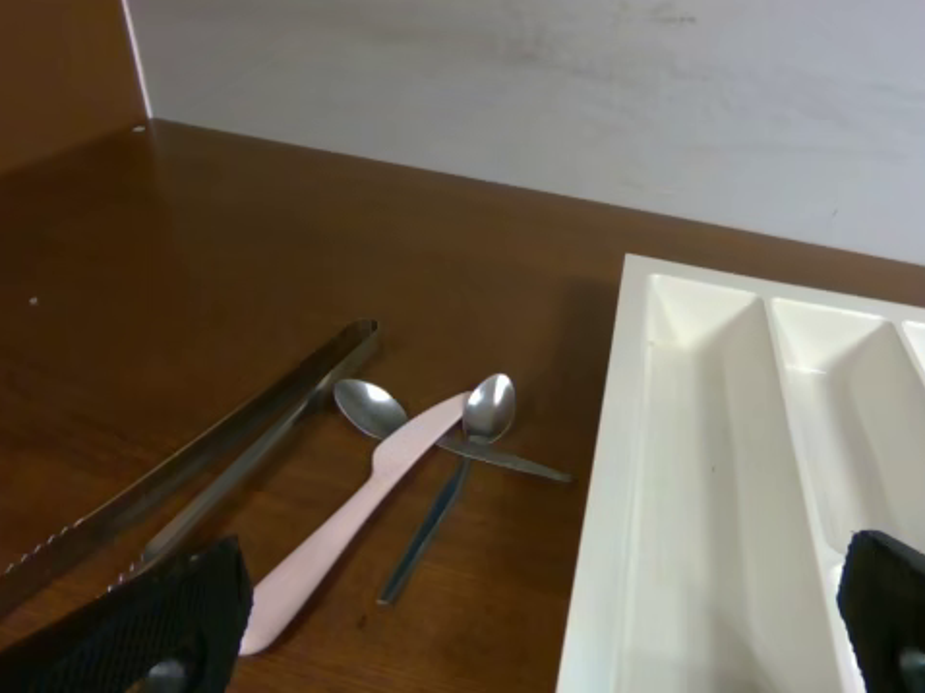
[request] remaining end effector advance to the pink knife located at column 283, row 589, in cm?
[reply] 11.1cm.
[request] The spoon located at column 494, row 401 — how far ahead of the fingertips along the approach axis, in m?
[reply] 0.212m.
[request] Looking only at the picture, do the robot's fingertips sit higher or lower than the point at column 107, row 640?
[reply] Higher.
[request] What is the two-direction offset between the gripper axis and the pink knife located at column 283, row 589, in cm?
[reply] Left 10.6cm, then down 12.5cm.
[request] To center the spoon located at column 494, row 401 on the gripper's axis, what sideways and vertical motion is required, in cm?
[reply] Left 2.9cm, then down 9.9cm.
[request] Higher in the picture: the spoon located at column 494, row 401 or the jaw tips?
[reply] The spoon located at column 494, row 401.
